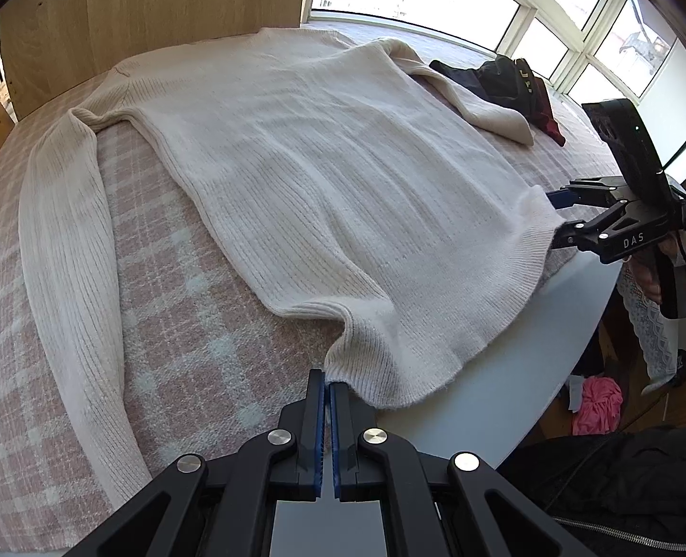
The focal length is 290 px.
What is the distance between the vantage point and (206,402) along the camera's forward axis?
118 millimetres

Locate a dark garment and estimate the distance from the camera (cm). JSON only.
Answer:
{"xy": [499, 81], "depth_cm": 34.5}

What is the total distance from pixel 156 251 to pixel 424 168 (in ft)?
0.672

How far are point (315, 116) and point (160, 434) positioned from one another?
0.254 meters

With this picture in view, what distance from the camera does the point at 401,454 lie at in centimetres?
6.5

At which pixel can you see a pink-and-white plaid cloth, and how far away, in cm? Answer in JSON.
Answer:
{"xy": [180, 312], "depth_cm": 13.5}

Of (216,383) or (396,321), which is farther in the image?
(396,321)

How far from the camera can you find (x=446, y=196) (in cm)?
21.1

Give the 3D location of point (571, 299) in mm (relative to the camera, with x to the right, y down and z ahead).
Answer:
(214, 14, 212)

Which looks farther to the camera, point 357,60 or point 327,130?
point 357,60

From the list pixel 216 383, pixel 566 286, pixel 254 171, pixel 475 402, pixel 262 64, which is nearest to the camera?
pixel 216 383

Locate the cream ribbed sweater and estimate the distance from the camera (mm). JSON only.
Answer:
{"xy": [332, 169], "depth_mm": 198}

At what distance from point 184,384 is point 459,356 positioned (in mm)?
147

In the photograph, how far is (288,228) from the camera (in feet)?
0.530

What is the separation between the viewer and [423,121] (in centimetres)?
26.5

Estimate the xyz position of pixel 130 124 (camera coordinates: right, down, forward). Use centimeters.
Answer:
(-19.8, -15.2, 19.5)

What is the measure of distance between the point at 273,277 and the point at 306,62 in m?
0.302

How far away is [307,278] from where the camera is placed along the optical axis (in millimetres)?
152

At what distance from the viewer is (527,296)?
0.169 m

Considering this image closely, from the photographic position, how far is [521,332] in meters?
0.180
